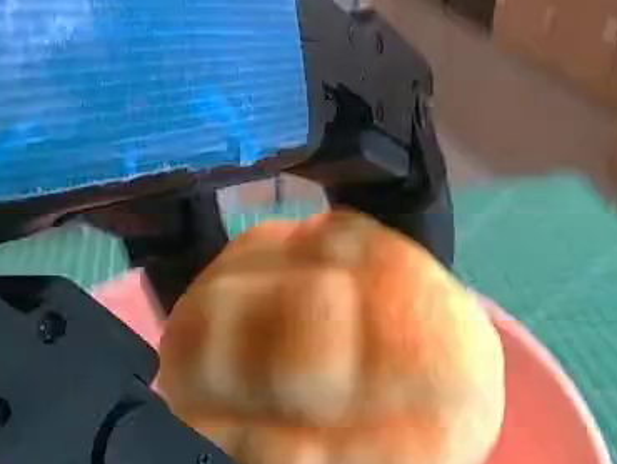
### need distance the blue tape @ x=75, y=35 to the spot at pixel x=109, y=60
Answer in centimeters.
0.4 centimeters.

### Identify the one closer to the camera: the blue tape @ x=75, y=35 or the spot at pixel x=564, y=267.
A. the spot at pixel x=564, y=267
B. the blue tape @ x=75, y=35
B

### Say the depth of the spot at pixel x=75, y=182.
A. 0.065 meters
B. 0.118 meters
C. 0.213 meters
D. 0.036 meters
A

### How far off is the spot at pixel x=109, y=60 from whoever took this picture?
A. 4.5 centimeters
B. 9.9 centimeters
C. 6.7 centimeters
C

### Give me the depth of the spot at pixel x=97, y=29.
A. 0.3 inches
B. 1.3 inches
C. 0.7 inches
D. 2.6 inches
D

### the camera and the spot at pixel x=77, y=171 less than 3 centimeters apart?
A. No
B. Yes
A

